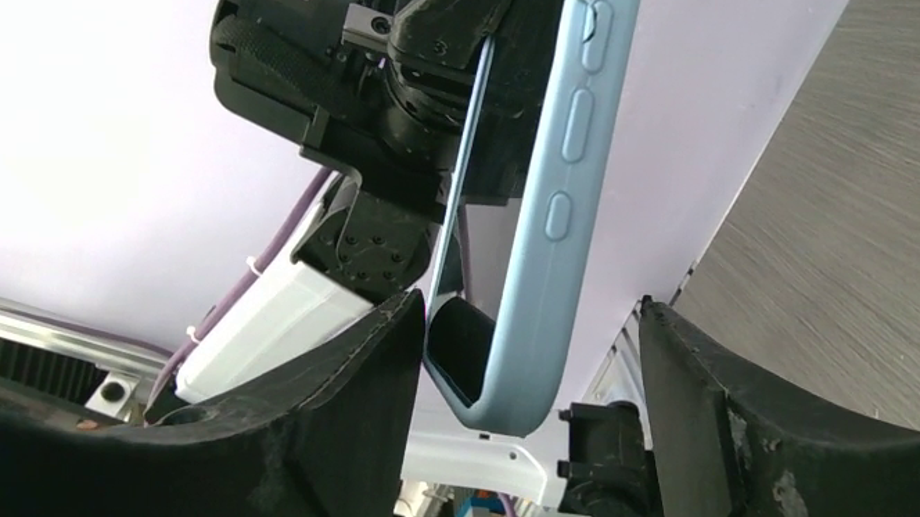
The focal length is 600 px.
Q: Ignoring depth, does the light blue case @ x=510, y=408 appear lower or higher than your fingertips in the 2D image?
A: lower
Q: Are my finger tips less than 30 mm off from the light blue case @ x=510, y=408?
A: nope
